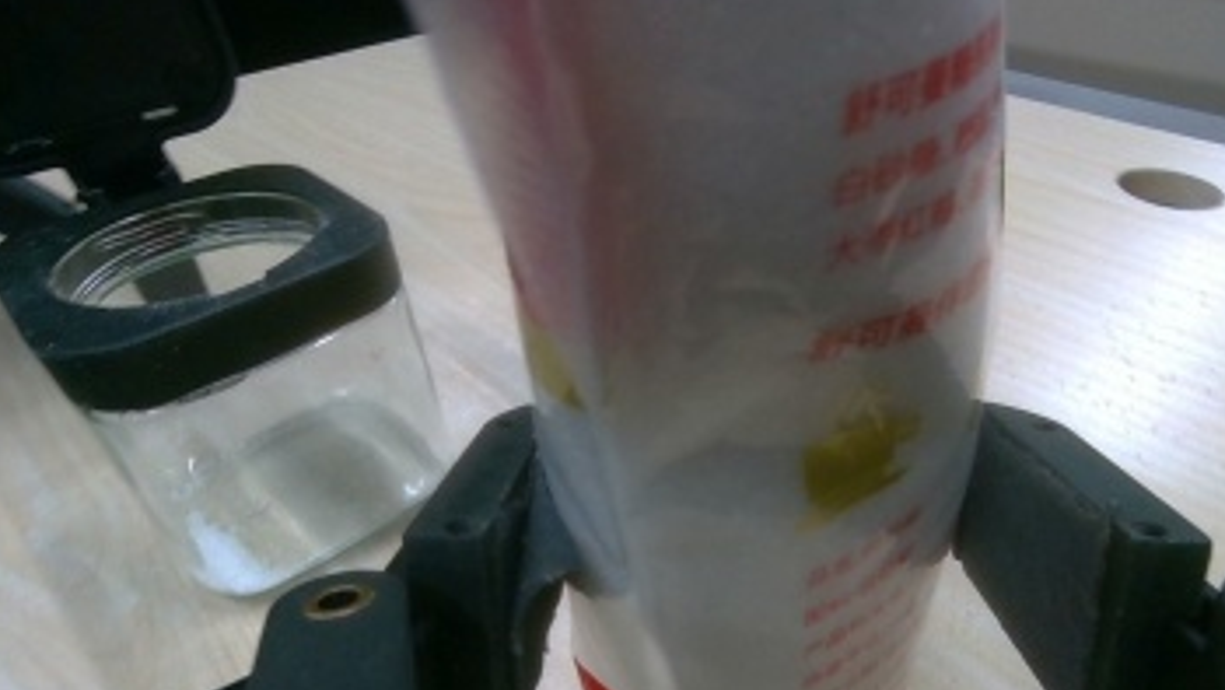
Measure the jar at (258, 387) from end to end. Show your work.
Real size ≈ 10.1 cm
Endpoints: (157, 196), (344, 549)
Size in pixels = sqrt((344 - 157)^2 + (549 - 196)^2) = 399 px
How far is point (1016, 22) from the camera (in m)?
1.274
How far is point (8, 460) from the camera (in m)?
0.240
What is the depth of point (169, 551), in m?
0.210
